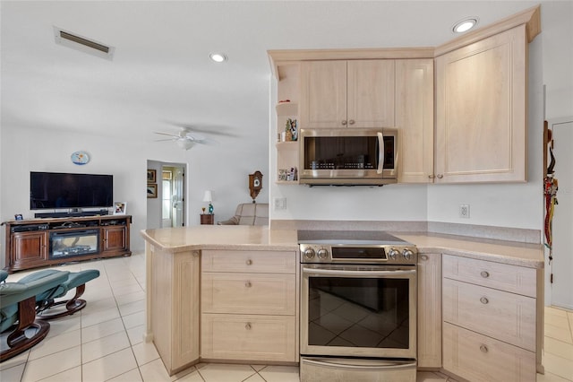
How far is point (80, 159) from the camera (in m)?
4.332
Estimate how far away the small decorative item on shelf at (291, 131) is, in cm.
204.3
